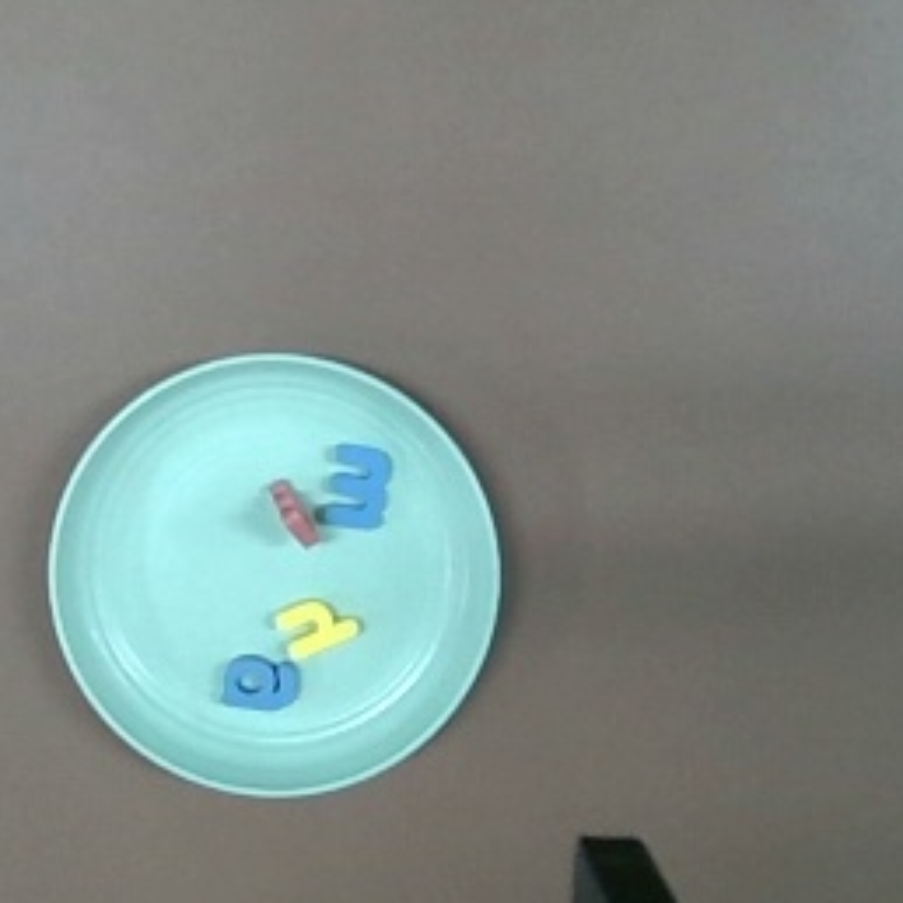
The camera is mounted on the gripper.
Estimate the camera's range to the green plate. Tell me briefly.
Answer:
625mm or so.
I'm about to grab the green plate. How wide is it? Tell me briefly.
Answer:
200mm wide.
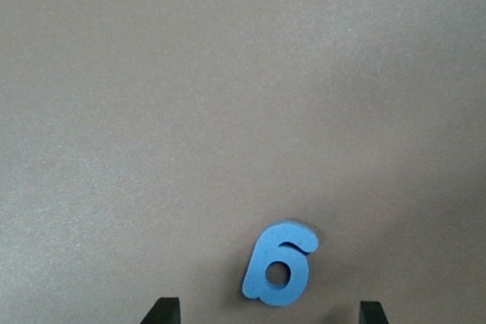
Estimate the camera's range to the blue g-shaped letter. Tell me briefly.
Answer:
169mm or so.
I'm about to grab the blue g-shaped letter. How wide is it? Tell me briefly.
Answer:
23mm wide.
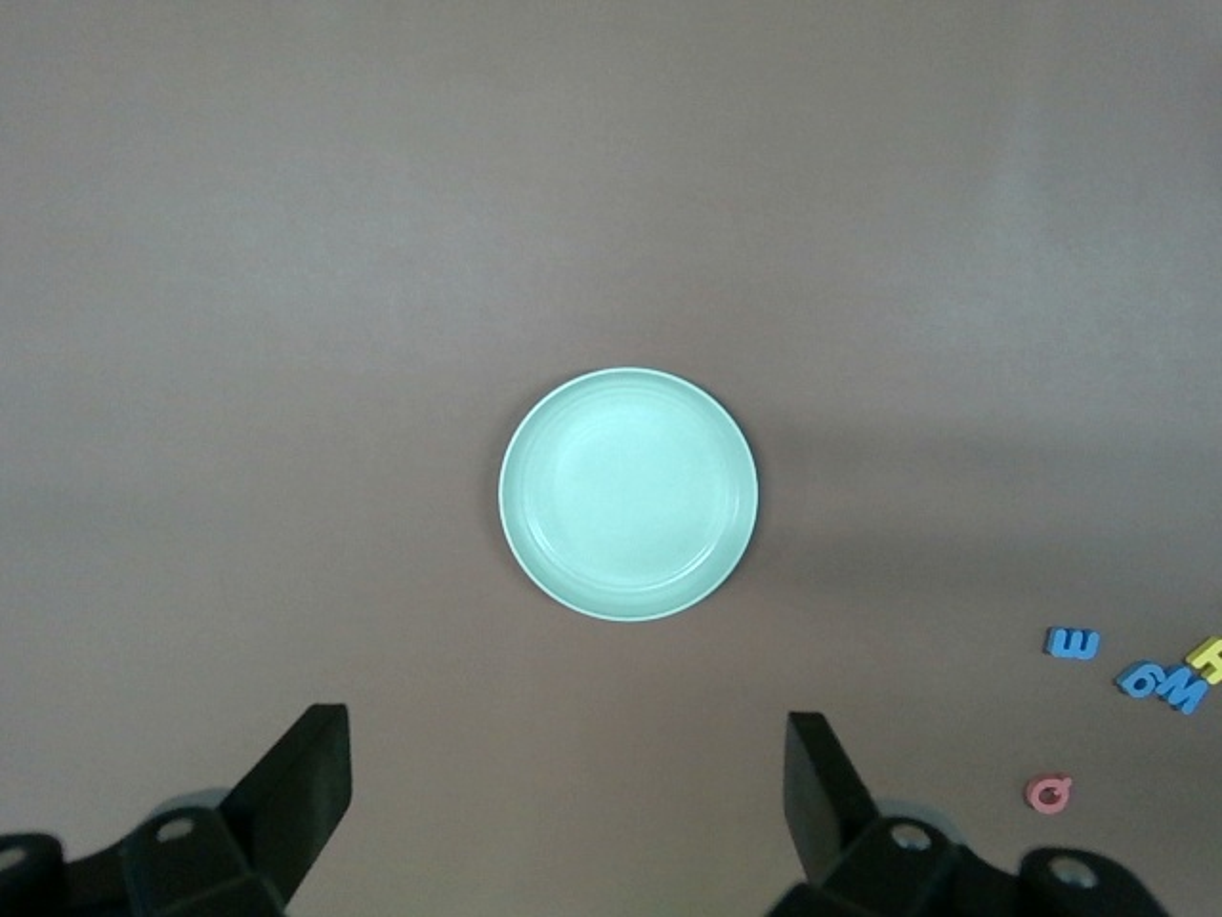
Estimate the camera's range to the green plate. Tell me briefly.
Answer:
593mm or so.
